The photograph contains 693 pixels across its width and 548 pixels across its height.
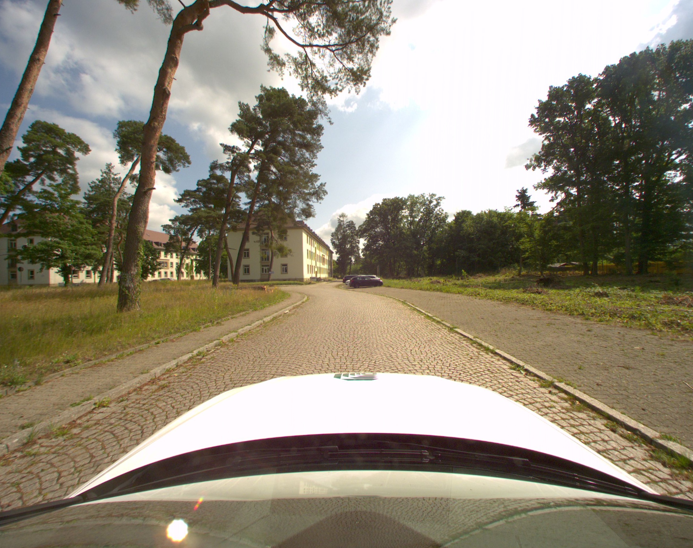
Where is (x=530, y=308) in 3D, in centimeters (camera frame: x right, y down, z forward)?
(730, 137, 1031)

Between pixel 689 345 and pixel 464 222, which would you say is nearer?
pixel 689 345

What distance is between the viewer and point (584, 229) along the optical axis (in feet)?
120

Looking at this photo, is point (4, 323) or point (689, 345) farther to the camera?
point (4, 323)

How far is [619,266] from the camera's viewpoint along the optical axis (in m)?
35.8

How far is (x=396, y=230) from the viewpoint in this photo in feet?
259

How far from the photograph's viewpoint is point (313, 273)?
227ft

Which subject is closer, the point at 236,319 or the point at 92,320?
the point at 92,320

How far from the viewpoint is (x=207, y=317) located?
8.96 meters

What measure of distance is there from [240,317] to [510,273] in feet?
186

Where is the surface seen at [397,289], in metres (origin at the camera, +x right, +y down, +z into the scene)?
(5.38, 1.59, 27.51)

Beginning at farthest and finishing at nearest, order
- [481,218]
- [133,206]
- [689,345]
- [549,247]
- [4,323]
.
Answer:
[481,218] → [549,247] → [133,206] → [4,323] → [689,345]

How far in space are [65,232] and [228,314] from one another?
39.0 meters

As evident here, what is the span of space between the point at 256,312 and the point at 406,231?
197 feet

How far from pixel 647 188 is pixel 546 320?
37046 millimetres

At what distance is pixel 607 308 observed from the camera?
819cm

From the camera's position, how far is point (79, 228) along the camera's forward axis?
3332 centimetres

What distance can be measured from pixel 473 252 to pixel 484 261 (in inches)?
287

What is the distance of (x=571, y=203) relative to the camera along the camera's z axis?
4347cm

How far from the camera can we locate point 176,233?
72.9 m

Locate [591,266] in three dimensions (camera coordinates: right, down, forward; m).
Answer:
(35.52, -1.03, 37.51)

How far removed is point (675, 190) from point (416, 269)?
53.3 metres

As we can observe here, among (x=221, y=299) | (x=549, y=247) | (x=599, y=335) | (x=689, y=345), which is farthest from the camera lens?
(x=549, y=247)
